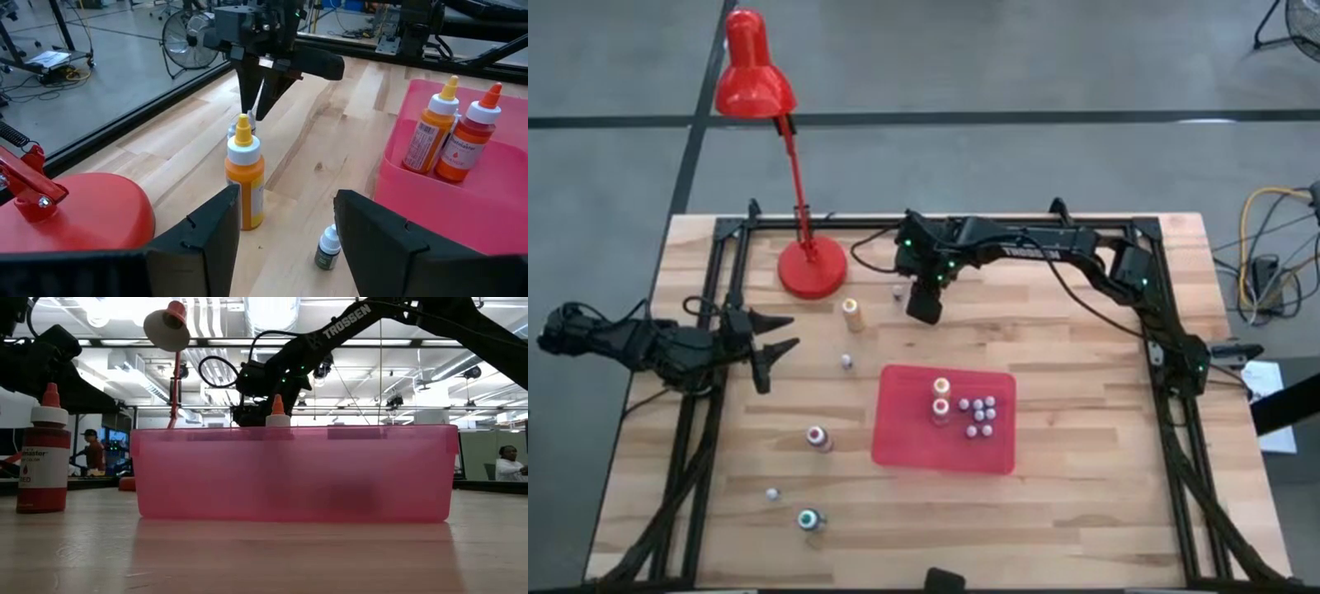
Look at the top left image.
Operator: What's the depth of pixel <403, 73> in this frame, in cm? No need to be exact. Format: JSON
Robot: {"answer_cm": 66}
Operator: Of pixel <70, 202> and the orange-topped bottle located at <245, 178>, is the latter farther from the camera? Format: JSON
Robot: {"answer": false}
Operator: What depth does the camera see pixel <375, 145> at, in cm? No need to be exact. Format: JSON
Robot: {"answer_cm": 41}
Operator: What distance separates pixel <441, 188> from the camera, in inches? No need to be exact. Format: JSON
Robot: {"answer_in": 10}
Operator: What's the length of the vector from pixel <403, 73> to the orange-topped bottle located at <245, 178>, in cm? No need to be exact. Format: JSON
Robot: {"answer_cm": 60}
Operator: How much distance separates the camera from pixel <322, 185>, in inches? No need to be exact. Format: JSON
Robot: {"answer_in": 13}
